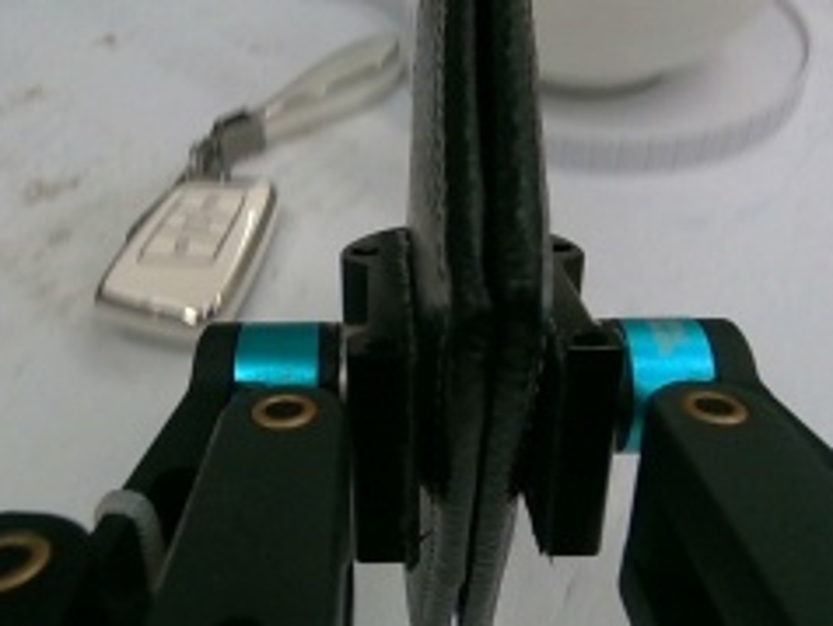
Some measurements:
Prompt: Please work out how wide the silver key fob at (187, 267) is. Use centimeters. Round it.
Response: Approximately 4 cm.

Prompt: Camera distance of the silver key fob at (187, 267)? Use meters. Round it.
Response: About 0.23 m from the camera.

